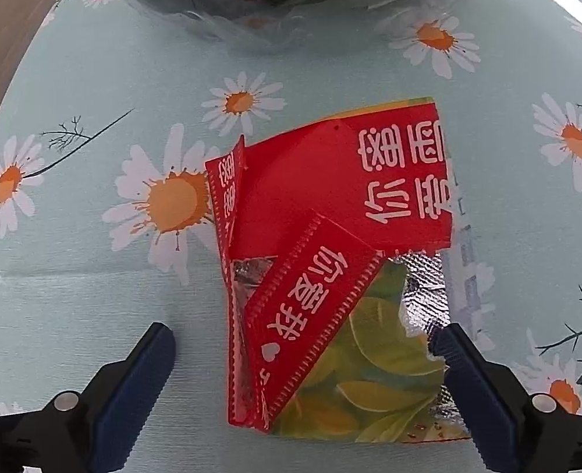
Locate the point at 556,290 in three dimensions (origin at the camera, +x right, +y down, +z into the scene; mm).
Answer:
(111, 23, 119)

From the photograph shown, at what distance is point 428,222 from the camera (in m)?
0.110

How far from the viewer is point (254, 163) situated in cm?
11.5

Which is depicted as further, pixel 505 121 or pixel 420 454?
pixel 505 121

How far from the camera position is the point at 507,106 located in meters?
0.150

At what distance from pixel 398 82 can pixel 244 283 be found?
0.387ft

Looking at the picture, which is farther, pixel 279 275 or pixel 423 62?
pixel 423 62

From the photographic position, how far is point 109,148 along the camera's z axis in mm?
147

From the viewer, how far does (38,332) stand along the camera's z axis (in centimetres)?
11.9

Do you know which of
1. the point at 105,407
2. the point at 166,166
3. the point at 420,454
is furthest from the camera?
the point at 166,166

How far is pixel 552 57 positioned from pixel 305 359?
0.234 metres

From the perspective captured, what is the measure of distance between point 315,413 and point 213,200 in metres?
0.078

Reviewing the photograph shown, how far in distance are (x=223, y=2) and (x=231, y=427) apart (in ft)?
0.560

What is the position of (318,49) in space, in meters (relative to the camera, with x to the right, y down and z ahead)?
(0.013, -0.094, 0.163)

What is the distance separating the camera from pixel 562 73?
0.161m

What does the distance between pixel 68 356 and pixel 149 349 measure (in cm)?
5.4

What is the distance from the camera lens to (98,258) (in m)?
0.129

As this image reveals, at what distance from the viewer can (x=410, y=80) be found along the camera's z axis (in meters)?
0.155

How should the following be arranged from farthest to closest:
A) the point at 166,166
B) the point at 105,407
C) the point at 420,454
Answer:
the point at 166,166
the point at 420,454
the point at 105,407

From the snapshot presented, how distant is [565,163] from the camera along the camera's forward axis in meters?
0.139

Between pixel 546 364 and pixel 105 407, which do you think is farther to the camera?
pixel 546 364

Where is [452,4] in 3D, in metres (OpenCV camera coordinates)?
(0.104, -0.151, 0.180)

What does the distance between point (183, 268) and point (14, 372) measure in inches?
3.76
